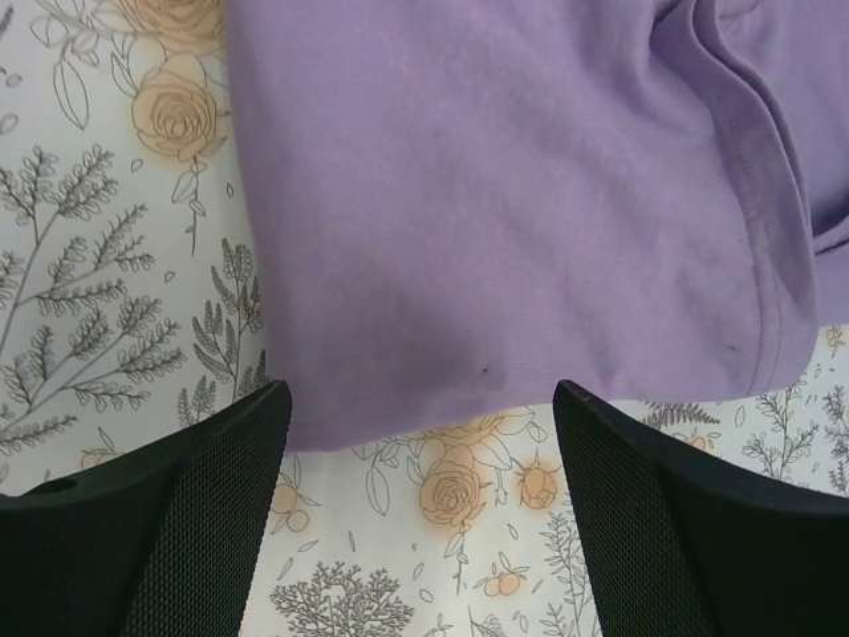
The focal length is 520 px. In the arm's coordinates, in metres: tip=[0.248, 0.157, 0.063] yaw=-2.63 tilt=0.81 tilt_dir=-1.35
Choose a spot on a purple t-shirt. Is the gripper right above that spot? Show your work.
Purple t-shirt: pixel (511, 198)
Where the gripper would land: (386, 363)
Offset right in the image ≈ 0.047 m
Offset up in the image ≈ 0.062 m
Image right, in the arm's axes = (cos(yaw), sin(yaw)) = (cos(-2.63), sin(-2.63)) = (-0.872, -0.490)
Image up, in the arm's axes = (-sin(yaw), cos(yaw)) = (0.490, -0.872)
Move = offset right × image right + offset up × image up = 0.047 × (-0.872, -0.490) + 0.062 × (0.490, -0.872) = (-0.011, -0.077) m
New position = tip + move = (0.248, 0.157) + (-0.011, -0.077) = (0.237, 0.080) m
Length of the move = √((-0.011)² + (-0.077)²) = 0.078 m
Lined up (within 0.02 m)? 0.078 ≥ 0.02, so no
